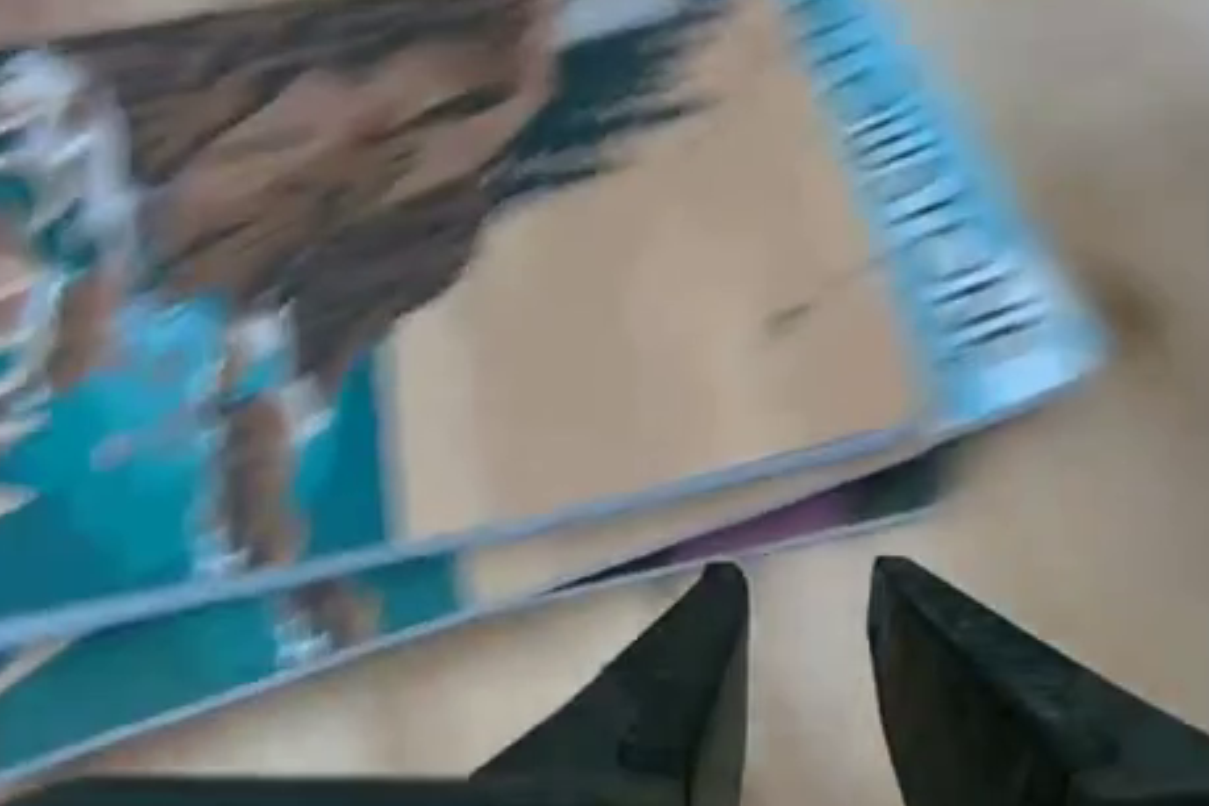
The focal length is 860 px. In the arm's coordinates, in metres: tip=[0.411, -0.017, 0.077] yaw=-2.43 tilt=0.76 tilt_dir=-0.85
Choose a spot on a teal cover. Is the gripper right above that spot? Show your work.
Teal cover: at (222, 417)
Spot straight below the gripper: (783, 678)
Error right in the picture ~ -0.112 m
Error up in the picture ~ 0.045 m
Picture right, in the arm's axes = (cos(yaw), sin(yaw)) = (cos(-2.43), sin(-2.43)) = (-0.757, -0.653)
Picture up, in the arm's axes = (-sin(yaw), cos(yaw)) = (0.653, -0.757)
Move = error right * picture right + error up * picture up = -0.112 * (-0.757, -0.653) + 0.045 * (0.653, -0.757) = (0.114, 0.039) m
Target = tip + move = (0.411, -0.017) + (0.114, 0.039) = (0.525, 0.022) m
Length of the move = sqrt(0.114**2 + 0.039**2) = 0.120 m
Lined up (within 0.02 m)? 0.120 >= 0.02, so no
